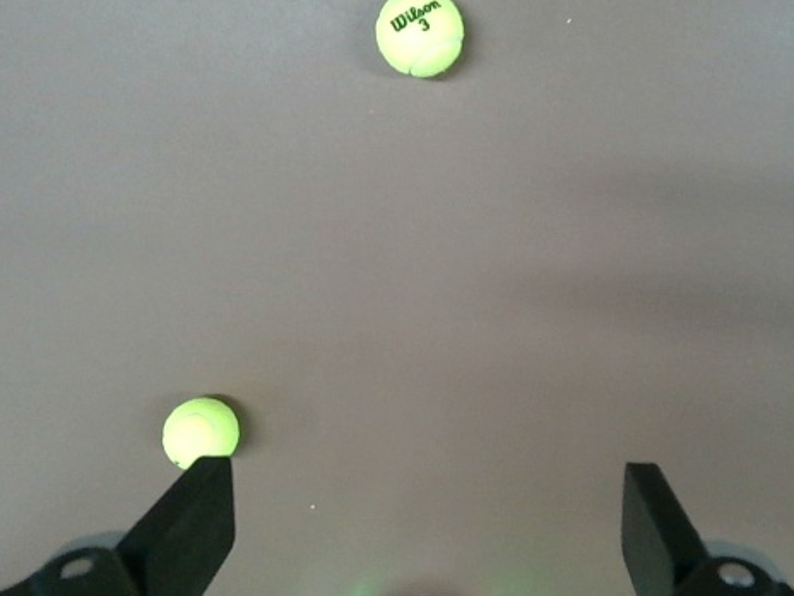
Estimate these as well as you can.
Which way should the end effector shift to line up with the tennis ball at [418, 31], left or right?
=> Left.
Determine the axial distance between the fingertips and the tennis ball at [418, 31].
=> 36.3 centimeters.
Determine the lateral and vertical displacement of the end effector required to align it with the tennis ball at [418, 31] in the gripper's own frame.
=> Left 3.1 centimeters, up 19.8 centimeters.
